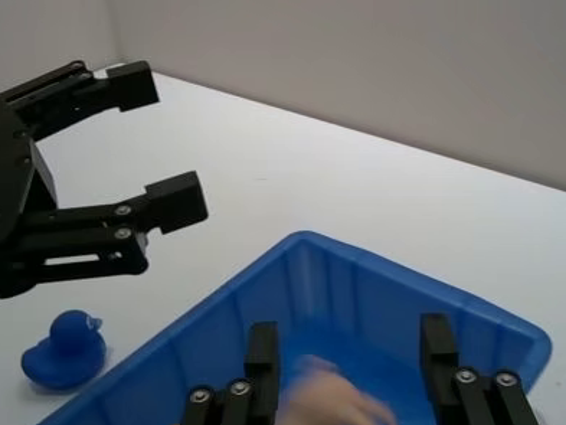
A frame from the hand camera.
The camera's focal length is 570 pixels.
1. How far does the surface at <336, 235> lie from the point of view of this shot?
It's 49.8cm away.
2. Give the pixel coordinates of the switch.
I can't spot any switch.
